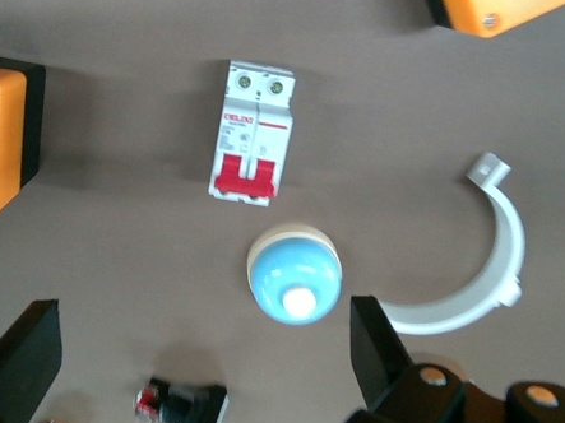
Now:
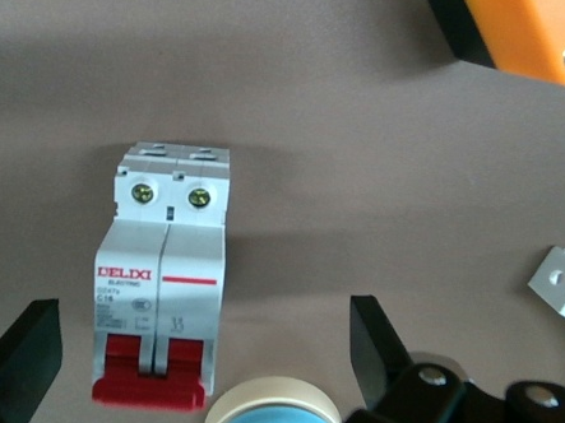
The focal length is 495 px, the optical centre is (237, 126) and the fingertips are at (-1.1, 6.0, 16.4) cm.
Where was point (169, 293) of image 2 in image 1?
[261, 132]
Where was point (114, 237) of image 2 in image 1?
[229, 102]
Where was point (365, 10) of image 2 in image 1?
out of view
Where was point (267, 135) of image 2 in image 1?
[313, 63]
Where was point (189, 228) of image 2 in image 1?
[268, 105]
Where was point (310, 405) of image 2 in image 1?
[323, 242]
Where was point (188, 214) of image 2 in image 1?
[268, 97]
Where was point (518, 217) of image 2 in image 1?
[463, 130]
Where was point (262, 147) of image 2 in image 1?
[309, 70]
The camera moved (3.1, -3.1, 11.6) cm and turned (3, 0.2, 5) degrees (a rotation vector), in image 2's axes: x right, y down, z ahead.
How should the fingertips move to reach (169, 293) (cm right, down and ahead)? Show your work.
Match in image 1: (261, 132)
Lens distortion: small
Corrected for the turn = (261, 132) rotated by (-3, -0.2, -5) degrees = (261, 156)
Disparity in y = 156 - 293 = -137 px
Pixels from centre = 156 - 126 = 30 px
Depth = (focal length * move down - pixels from centre * move ahead) / disparity = (495 * (-3.1) - 30 * 11.6) / (-137) = (-1534.5 - 348) / (-137) = -1882.5 / (-137) = 13.7 cm
Right of the camera = (x - centre x) * depth / focal length = (169 - 237) * 13.7 / 495 = -1.9 cm
Down from the camera = (y - centre y) * depth / focal length = (293 - 126) * 13.7 / 495 = 4.6 cm
Offset = (right, down, depth) - fingertips = (-1.9, 4.6, 13.7) - (-1.1, 6.0, 16.4) = (-0.8, -1.4, -2.7) cm
Between the fingers? maybe
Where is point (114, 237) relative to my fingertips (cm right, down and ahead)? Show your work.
Match in image 1: (229, 102)
Lens distortion: small
Corrected for the turn = (229, 102) rotated by (-3, -0.2, -5) degrees = (226, 129)
Disparity in x = 226 - 114 = 112 px
Pixels from centre = 226 - 237 = -11 px
Depth = (focal length * move right - pixels from centre * move ahead) / disparity = (495 * 3.1 - (-11) * 11.6) / 112 = (1534.5 - (-127.6)) / 112 = 1662.1 / 112 = 14.8 cm
Right of the camera = (x - centre x) * depth / focal length = (114 - 237) * 14.8 / 495 = -3.7 cm
Down from the camera = (y - centre y) * depth / focal length = (237 - 126) * 14.8 / 495 = 3.3 cm
Offset = (right, down, depth) - fingertips = (-3.7, 3.3, 14.8) - (-1.1, 6.0, 16.4) = (-2.6, -2.7, -1.6) cm
Between the fingers? no
